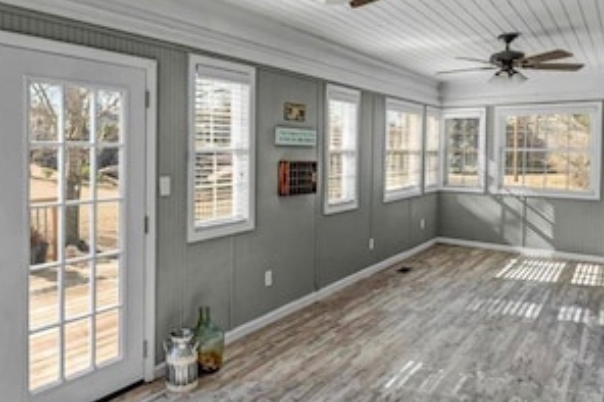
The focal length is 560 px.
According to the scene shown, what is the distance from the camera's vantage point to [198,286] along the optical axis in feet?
13.5

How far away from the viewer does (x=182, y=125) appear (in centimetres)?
385

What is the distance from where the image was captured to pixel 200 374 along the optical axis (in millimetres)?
3838

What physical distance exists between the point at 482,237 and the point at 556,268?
4.44ft

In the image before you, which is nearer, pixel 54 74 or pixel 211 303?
pixel 54 74

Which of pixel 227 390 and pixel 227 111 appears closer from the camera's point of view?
pixel 227 390

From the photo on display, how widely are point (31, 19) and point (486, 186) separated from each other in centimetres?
699

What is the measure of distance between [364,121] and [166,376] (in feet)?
12.2

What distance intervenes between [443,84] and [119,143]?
6.23 metres

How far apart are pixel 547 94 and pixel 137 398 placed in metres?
6.69

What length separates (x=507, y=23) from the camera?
452cm

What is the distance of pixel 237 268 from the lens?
4.49 metres

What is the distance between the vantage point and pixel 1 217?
8.94 ft

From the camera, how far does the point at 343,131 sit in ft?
19.9

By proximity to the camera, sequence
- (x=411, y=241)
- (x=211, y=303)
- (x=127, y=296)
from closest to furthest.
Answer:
(x=127, y=296) < (x=211, y=303) < (x=411, y=241)

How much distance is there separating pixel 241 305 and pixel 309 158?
1568mm

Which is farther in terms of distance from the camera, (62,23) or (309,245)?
(309,245)

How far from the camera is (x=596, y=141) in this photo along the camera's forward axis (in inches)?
297

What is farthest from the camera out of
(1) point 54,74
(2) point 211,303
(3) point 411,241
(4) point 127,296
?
(3) point 411,241

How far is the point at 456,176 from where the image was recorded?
8.66 m

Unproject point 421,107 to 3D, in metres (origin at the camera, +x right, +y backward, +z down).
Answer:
(1.68, -7.88, -1.36)

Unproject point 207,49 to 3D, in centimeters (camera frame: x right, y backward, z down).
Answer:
(-70, -394, -111)

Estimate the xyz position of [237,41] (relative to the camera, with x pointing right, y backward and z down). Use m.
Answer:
(-0.50, -4.17, -1.24)
